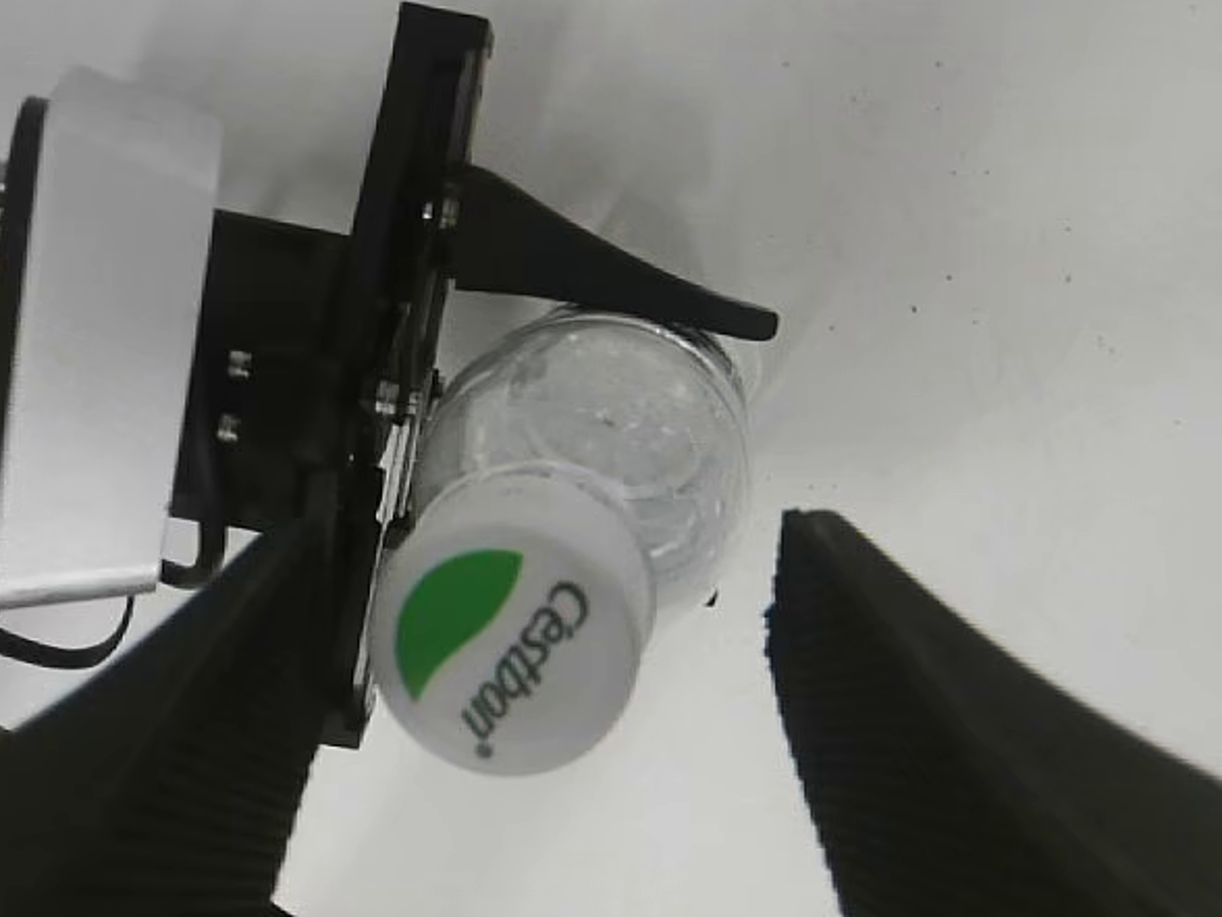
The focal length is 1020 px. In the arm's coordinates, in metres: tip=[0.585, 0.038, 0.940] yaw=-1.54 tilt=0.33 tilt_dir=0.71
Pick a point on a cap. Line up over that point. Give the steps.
Cap: at (508, 629)
Going straight down, the gripper lands at: (552, 593)
Gap right in the picture: about -0.003 m
Gap up in the picture: about -0.001 m
Picture right, in the arm's axes = (cos(yaw), sin(yaw)) = (cos(-1.54), sin(-1.54)) = (0.031, -1.000)
Picture up, in the arm's axes = (-sin(yaw), cos(yaw)) = (1.000, 0.031)
Move = gap right * picture right + gap up * picture up = -0.003 * (0.031, -1.000) + (-0.001) * (1.000, 0.031) = (-0.001, 0.003) m
Goal = tip + move = (0.585, 0.038) + (-0.001, 0.003) = (0.584, 0.041) m
Distance to move = sqrt((-0.001)^2 + 0.003^2) = 0.003 m
Lined up before the move (within 0.02 m)? 0.003 < 0.02, so yes
